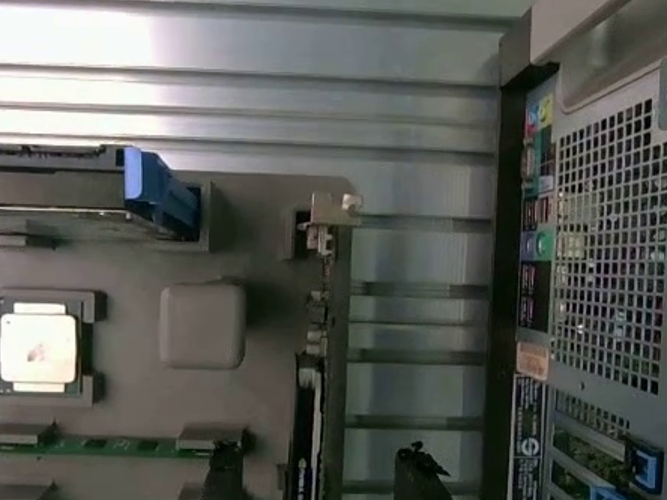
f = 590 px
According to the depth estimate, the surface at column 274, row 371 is 0.342 meters from the camera.
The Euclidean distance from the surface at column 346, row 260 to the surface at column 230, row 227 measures 0.070 meters.
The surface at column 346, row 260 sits 0.347 meters from the camera.
